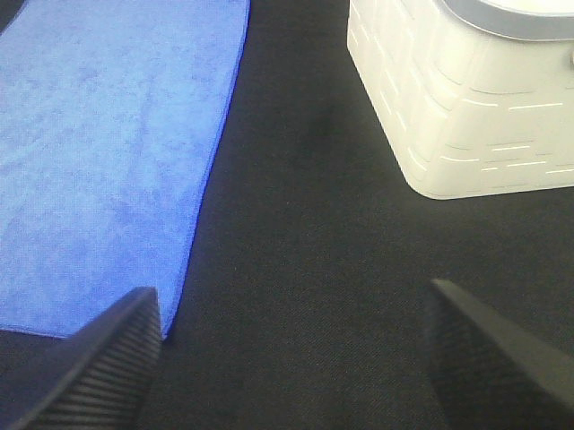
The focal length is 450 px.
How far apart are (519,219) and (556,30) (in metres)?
0.206

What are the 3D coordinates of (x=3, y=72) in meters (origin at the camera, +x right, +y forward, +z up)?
(-0.360, 0.574, 0.162)

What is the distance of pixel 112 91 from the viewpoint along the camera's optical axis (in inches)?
21.86

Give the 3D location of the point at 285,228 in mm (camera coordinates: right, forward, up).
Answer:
(-2, 432, -28)

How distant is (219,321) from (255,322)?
0.097ft

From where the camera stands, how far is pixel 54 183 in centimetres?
46.0

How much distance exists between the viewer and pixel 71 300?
37.9cm

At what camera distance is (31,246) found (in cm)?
41.1

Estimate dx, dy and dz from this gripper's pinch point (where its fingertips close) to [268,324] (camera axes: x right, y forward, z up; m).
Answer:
(-0.016, 0.250, -0.072)

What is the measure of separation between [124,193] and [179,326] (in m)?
0.159

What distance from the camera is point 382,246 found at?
42.2 centimetres

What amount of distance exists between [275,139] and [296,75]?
0.124m

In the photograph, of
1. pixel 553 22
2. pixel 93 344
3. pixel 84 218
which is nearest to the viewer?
pixel 93 344

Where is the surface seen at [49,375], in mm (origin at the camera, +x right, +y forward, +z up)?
(-40, 76, -30)

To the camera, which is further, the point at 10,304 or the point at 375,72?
the point at 375,72

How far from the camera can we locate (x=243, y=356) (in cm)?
35.3

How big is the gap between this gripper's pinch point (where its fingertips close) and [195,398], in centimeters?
25.1

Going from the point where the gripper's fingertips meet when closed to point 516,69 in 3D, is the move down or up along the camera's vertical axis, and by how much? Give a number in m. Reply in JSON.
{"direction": "up", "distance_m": 0.124}

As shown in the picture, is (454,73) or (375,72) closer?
(454,73)

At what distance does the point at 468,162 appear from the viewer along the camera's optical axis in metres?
0.403

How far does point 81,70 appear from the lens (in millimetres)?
581

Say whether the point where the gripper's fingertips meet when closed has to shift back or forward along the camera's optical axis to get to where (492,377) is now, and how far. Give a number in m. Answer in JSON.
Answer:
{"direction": "back", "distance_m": 0.035}

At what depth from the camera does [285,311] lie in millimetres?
378

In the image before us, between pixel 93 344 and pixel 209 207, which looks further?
pixel 209 207

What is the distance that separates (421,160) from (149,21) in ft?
1.510

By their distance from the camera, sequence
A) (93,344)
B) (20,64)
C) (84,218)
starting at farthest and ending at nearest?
(20,64) → (84,218) → (93,344)

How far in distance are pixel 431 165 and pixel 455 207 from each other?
6.5cm
